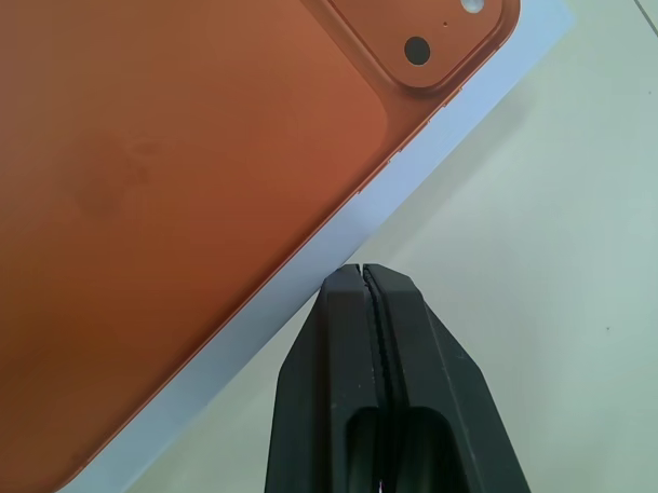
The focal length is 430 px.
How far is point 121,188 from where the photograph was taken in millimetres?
92

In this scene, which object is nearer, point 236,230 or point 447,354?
point 447,354

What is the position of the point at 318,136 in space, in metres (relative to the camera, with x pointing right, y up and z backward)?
(-0.003, 0.026, -0.100)

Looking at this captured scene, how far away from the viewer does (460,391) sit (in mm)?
62

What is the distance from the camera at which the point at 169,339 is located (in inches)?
3.65

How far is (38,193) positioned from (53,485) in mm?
62

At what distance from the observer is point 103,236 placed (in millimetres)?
91

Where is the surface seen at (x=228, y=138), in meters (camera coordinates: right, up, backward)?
(-0.023, 0.024, -0.096)

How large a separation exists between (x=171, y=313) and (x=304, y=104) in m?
0.056

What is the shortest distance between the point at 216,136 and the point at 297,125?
0.73 inches

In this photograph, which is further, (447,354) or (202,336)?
(202,336)

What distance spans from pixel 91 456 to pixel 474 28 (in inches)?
5.10

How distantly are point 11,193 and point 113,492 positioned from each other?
67 millimetres

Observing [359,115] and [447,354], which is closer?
[447,354]

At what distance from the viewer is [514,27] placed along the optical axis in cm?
10.1

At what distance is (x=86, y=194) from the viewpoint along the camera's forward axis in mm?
90

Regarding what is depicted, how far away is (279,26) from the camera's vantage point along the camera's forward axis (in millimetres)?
99

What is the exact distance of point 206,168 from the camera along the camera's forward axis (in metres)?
0.095

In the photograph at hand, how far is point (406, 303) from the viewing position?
7.7 centimetres

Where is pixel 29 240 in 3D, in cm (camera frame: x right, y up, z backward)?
(-6.3, 0.1, -8.8)

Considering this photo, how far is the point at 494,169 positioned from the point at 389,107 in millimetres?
70
